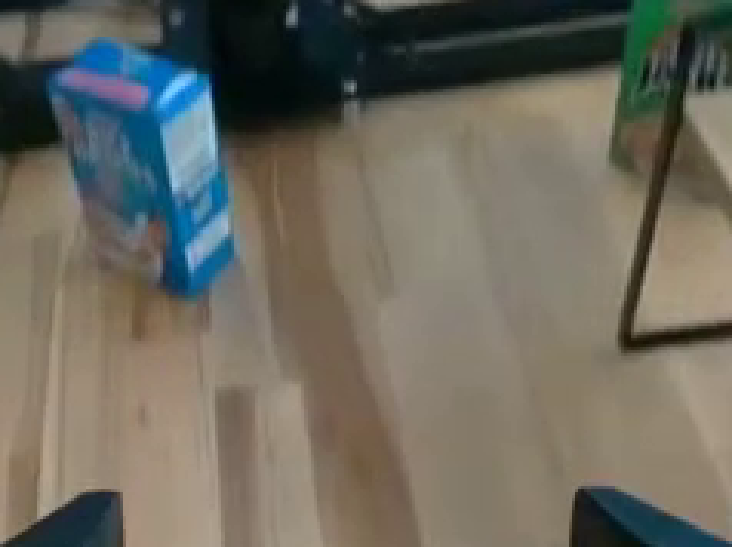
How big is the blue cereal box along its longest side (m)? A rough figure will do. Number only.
0.13
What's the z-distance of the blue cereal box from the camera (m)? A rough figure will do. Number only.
0.47
